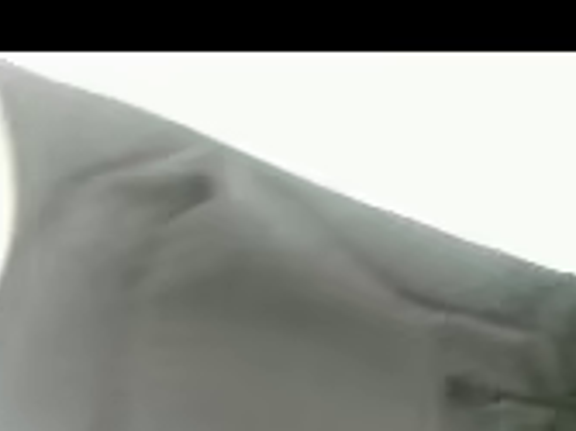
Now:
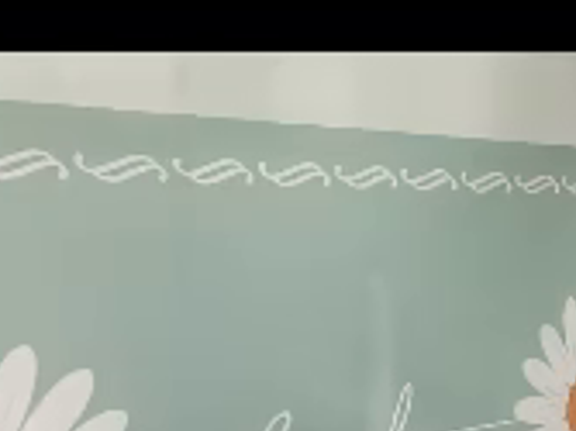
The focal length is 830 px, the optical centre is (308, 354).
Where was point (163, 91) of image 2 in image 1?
out of view
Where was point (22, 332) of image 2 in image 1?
out of view
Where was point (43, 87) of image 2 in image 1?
out of view
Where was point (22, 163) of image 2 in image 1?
out of view
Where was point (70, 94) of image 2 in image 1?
out of view
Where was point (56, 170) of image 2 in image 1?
out of view
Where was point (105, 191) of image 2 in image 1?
out of view
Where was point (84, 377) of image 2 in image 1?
out of view
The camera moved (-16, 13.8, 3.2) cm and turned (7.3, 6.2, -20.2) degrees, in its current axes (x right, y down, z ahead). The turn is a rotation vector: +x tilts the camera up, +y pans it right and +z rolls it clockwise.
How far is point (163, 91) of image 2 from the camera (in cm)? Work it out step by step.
Match in image 1: out of view, so can't triangulate
Depth ≈ 27.7 cm
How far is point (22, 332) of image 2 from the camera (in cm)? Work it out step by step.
Match in image 1: out of view, so can't triangulate
Depth ≈ 26.0 cm
